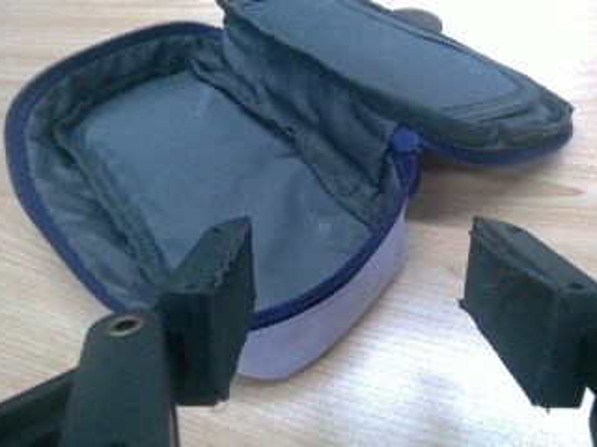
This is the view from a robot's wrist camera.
the spot at (43, 157) depth from viewpoint	218 millimetres.
the spot at (573, 362) depth estimate	68 millimetres.
straight-line distance the spot at (573, 362) to the spot at (256, 84)	217 millimetres.
the spot at (306, 243) depth (from camera)	181 millimetres.
range delta the spot at (403, 282) minus the spot at (265, 360)	28 millimetres.
range to the spot at (6, 176)	256 millimetres.
distance between the spot at (306, 243) and the spot at (403, 282)	45 millimetres.
